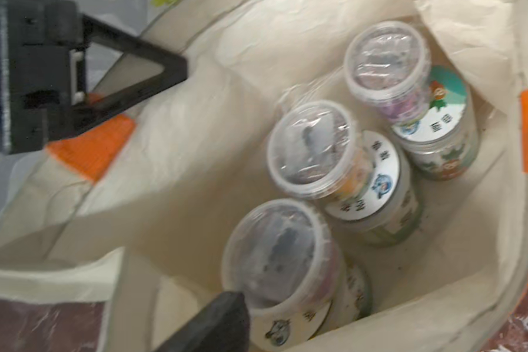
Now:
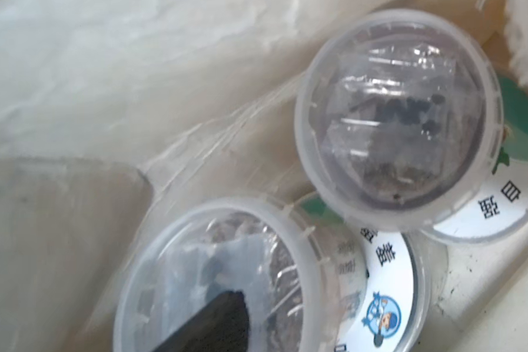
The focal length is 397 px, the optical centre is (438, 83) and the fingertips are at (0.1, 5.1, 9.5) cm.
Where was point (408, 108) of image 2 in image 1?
[390, 58]
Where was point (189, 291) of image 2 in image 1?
[296, 141]
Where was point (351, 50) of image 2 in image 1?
[371, 37]
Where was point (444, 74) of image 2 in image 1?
[406, 44]
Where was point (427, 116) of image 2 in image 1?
[398, 60]
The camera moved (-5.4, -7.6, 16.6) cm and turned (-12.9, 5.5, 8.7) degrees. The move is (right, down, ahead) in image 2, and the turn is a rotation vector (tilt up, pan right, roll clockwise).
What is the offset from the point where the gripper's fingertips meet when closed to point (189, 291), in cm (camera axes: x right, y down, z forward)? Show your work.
Match in image 1: (296, 141)
Lens distortion: small
With the camera's turn undone = (296, 141) rotated by (12.9, -5.5, -8.7) degrees = (258, 76)
Shift in y = 76 − 291 = -215 px
Pixels from centre = 76 − 83 = -7 px
Depth = (focal length × move down − pixels from centre × move ahead) ÷ shift = (397 × (-7.6) − (-7) × 16.6) ÷ (-215) = (-3017.2 − (-116.2)) ÷ (-215) = -2901 ÷ (-215) = 13.5 cm
Right of the camera ≈ -8.5 cm
Down from the camera ≈ 6.6 cm
From the fingertips = (right, down, depth) − fingertips = (-8.5, 6.6, 13.5) − (0.1, 5.1, 9.5) = (-8.6, 1.5, 4.0) cm
Between the fingers? no
